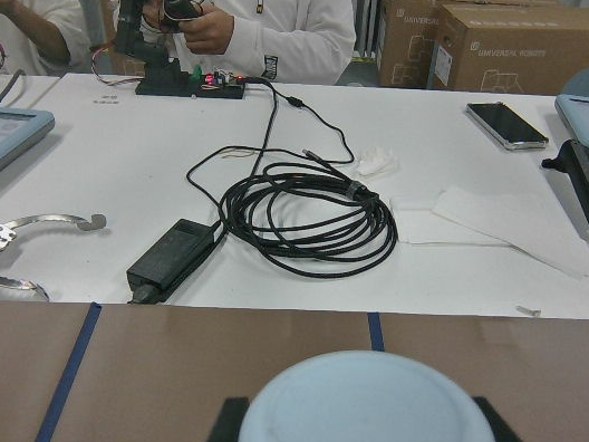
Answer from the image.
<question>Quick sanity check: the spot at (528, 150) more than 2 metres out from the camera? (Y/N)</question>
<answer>N.</answer>
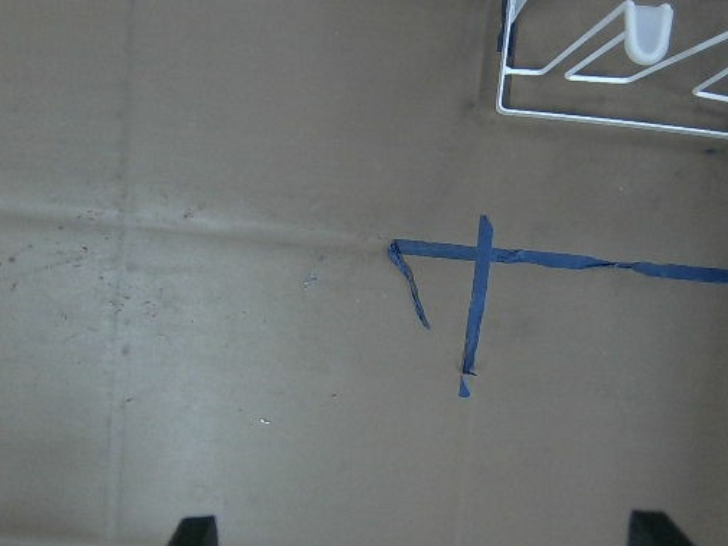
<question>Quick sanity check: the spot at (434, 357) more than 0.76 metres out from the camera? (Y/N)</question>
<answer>N.</answer>
